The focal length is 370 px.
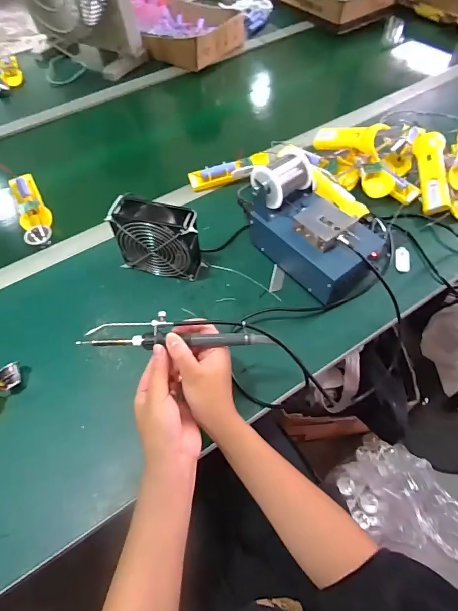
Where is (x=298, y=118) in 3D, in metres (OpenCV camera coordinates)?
(0.319, -0.856, 1.689)

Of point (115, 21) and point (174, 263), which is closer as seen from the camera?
point (174, 263)

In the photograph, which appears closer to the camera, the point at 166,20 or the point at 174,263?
the point at 174,263

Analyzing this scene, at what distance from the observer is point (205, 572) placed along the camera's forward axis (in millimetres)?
443

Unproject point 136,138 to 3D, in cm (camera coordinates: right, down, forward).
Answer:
(-27.6, -49.6, 109.6)

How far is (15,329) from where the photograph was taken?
54.2 cm

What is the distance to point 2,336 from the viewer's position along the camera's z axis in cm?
53.2

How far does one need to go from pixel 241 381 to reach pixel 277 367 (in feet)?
0.179

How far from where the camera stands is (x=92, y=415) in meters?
0.512

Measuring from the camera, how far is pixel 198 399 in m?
0.389

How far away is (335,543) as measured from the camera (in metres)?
0.361

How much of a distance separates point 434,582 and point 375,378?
1.891ft

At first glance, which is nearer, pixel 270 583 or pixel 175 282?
pixel 270 583

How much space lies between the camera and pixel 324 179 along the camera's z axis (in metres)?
0.649

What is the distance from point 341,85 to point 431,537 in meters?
1.553

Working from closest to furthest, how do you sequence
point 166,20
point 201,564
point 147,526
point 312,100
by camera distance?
point 147,526
point 201,564
point 166,20
point 312,100

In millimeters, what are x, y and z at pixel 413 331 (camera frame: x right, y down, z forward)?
(592, 85, 1184)

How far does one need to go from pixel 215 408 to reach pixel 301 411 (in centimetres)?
60.4

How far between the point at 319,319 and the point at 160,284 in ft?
0.841

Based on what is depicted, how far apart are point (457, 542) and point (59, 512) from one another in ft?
2.777

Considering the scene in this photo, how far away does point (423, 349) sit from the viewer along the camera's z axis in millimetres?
1166

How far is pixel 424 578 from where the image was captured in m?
0.344

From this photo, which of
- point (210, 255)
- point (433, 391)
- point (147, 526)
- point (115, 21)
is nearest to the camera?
point (147, 526)
